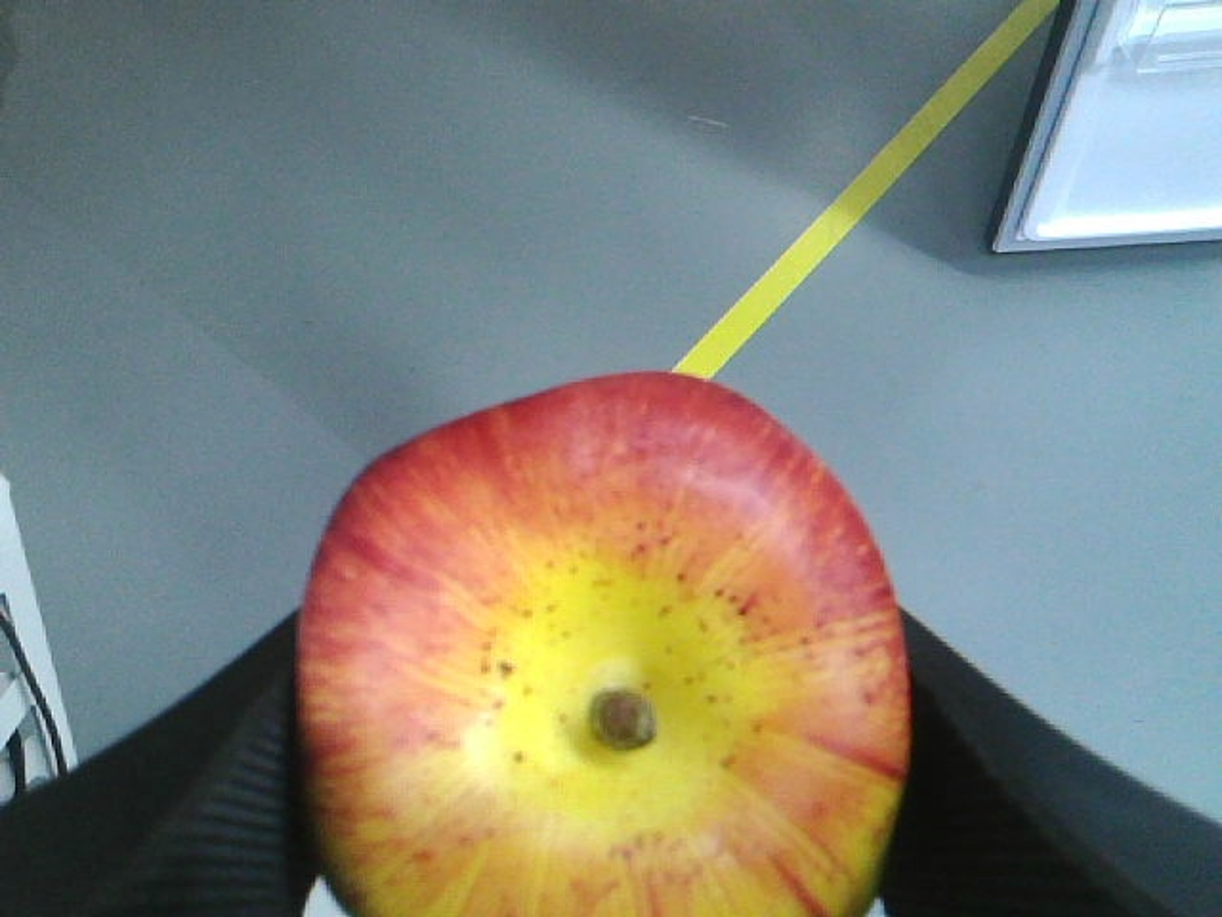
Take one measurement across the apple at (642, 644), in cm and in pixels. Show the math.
Physical size ≈ 6.3 cm
Edge pixels: (298, 644), (902, 644)
Size in the image = 902 − 298 = 604 px
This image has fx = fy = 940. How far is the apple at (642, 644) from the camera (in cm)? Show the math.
Distance = focal length × physical size ÷ size in the image = 940 × 6.3 ÷ 604 = 9.8 cm
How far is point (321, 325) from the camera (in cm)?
149.4
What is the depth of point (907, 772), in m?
0.099
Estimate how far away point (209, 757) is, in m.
0.082
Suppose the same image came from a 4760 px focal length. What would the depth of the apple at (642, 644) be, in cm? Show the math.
Distance = focal length × physical size ÷ size in the image = 4760 × 6.3 ÷ 604 = 49.6 cm
